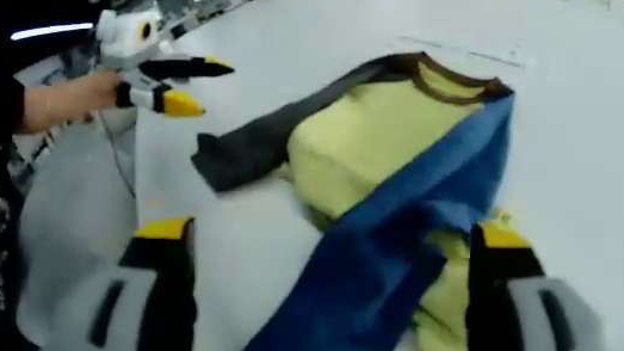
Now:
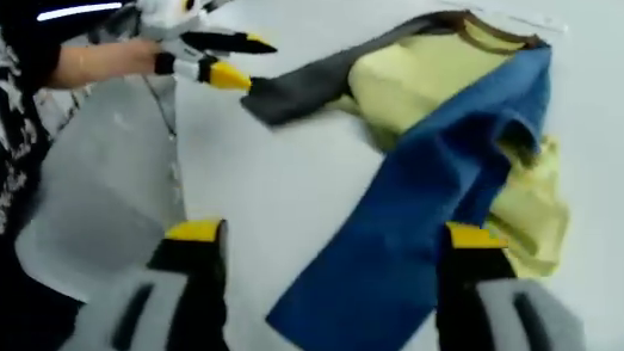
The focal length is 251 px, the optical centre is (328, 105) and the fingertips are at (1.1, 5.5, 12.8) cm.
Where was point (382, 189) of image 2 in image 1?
[317, 273]
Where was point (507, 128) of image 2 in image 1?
[442, 220]
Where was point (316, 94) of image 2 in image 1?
[260, 159]
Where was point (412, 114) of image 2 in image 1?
[347, 196]
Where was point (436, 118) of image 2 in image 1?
[368, 208]
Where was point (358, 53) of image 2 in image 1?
[303, 111]
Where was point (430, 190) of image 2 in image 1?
[357, 286]
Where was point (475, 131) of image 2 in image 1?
[408, 224]
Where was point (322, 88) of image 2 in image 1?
[266, 152]
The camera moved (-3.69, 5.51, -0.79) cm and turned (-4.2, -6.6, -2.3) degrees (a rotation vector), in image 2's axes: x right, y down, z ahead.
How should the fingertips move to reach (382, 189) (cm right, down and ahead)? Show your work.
Match in image 1: (317, 273)
Lens distortion: too large to triangulate
Depth by eye ≈ 16.6 cm
Right of the camera ≈ 3.8 cm
Down from the camera ≈ 5.9 cm
Offset = (right, down, depth) - fingertips = (3.8, 5.9, 16.6) - (1.1, 5.5, 12.8) = (2.7, 0.4, 3.8) cm
Would closing now pinch that exact spot? no
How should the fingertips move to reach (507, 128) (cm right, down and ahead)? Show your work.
Match in image 1: (442, 220)
Lens distortion: too large to triangulate
Depth by eye ≈ 14.0 cm
Right of the camera ≈ 12.3 cm
Down from the camera ≈ 1.6 cm
Offset = (right, down, depth) - fingertips = (12.3, 1.6, 14.0) - (1.1, 5.5, 12.8) = (11.2, -3.9, 1.2) cm
Would closing now pinch that exact spot? no
